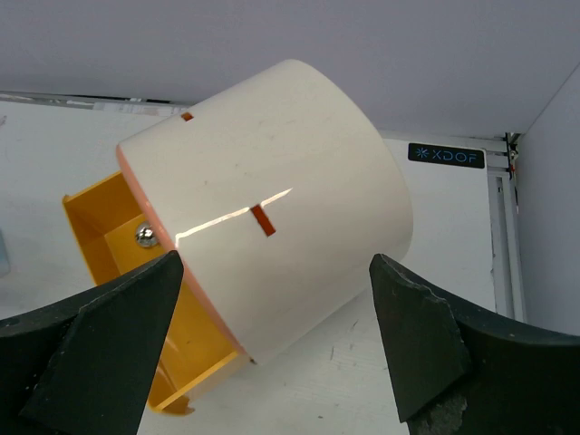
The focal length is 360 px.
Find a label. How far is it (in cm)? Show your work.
Position in the image: (438, 154)
Opposite edges: (408, 151), (484, 159)
Apparent span = sqrt((484 - 408)**2 + (159 - 151)**2) = 76 px
True span ~ 11.3 cm
Depth = focal length * true span / apparent span = 360 * 11.3 / 76 = 53.5 cm
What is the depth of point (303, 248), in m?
0.245
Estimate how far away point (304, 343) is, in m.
0.429
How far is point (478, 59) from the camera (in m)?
0.454
